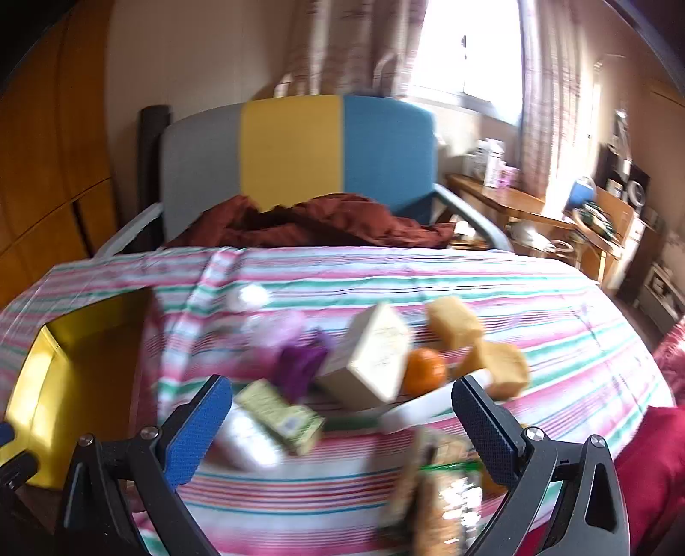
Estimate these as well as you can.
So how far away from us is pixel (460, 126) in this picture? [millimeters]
1032 mm
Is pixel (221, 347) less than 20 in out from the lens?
yes
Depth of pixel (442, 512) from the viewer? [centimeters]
12.7 cm
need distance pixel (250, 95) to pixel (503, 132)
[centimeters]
131.5 cm
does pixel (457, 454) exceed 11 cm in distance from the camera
yes
